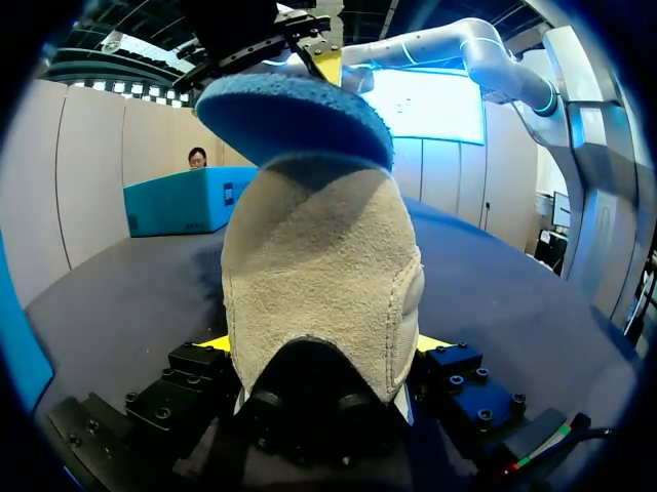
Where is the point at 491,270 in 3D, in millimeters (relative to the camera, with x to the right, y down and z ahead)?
(236, 27, 246)

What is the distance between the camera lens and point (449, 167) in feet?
6.047

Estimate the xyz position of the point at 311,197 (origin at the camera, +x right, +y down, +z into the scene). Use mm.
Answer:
(-5, -18, 71)

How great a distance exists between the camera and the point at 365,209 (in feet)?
0.238

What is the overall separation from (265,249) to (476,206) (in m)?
2.578

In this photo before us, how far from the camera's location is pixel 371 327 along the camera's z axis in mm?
70

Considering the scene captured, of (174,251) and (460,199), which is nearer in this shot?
(174,251)

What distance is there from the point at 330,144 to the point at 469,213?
255.0 centimetres

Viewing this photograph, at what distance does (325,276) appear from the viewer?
71mm

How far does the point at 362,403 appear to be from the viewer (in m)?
0.053

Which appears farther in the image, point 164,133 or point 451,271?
point 164,133

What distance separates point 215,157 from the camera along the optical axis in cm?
244.7

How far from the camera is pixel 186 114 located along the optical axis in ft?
5.931

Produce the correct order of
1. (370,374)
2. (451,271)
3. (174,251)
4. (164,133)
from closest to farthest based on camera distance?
(370,374) < (451,271) < (174,251) < (164,133)

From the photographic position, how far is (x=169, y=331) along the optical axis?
0.465 feet

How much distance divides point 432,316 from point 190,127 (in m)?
2.928

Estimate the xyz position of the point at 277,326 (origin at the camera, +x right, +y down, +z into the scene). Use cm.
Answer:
(-1.7, 2.6, 7.1)

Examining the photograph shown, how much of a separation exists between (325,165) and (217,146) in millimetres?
3096

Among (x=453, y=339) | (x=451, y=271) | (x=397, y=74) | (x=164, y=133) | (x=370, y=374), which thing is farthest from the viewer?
(x=164, y=133)

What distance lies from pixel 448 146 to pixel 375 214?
7.670 feet

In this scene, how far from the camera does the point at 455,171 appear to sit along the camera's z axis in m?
1.833

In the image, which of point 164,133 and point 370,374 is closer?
point 370,374

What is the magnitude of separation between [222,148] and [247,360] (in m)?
3.140
